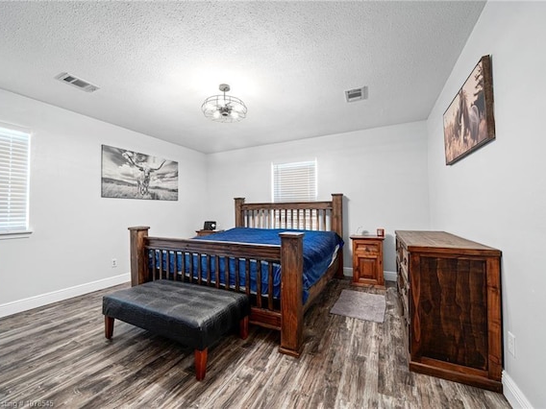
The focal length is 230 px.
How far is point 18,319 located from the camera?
2464 millimetres

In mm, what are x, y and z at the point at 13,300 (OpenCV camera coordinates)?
(-2971, 1094, 2595)

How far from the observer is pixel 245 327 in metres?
2.09

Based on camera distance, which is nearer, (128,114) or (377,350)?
(377,350)

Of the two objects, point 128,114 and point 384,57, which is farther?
point 128,114

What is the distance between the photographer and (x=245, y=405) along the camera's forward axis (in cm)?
140

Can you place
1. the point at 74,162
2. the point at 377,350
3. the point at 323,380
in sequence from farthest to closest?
the point at 74,162 > the point at 377,350 > the point at 323,380

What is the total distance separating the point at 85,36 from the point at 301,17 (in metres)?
1.69

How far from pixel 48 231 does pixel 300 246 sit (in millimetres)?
3269

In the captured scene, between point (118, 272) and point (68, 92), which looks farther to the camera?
point (118, 272)

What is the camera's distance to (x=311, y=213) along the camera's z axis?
4.40 meters

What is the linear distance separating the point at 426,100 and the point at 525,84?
2.01m

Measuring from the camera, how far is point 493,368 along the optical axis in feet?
4.98

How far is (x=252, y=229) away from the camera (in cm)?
433

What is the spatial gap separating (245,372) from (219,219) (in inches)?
158

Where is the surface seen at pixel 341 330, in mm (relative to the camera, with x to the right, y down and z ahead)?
(659, 1223, 2294)

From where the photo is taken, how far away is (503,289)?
4.95ft

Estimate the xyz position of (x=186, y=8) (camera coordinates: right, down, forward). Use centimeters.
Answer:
(-59, -132, 156)

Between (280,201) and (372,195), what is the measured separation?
1.72 meters

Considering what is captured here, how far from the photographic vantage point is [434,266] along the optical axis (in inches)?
65.5

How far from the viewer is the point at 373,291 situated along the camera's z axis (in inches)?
132

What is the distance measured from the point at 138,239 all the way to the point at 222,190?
9.63 feet

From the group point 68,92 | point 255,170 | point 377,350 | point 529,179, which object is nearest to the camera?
point 529,179
